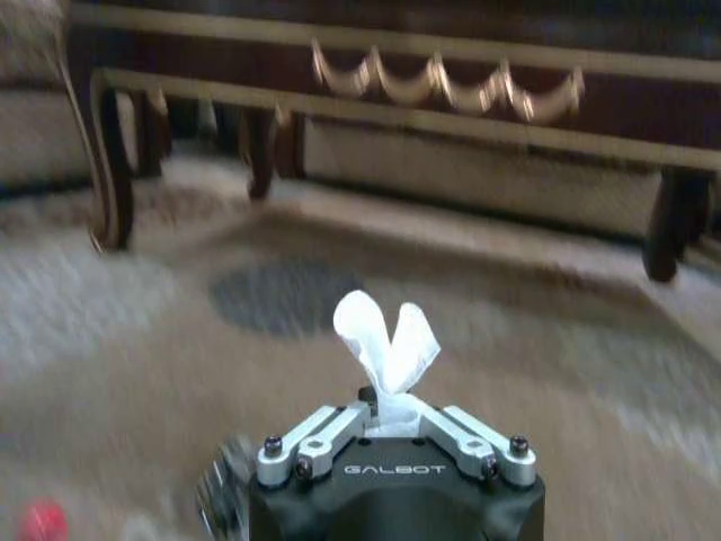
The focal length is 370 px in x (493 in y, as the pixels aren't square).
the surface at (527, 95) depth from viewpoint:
59.2 cm
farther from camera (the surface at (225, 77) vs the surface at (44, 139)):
The surface at (44, 139)
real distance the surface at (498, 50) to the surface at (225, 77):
50.9 cm
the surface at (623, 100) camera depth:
56.0 cm
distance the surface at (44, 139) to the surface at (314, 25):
108.1 cm
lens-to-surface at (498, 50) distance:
58.8 cm
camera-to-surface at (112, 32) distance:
75.9 cm
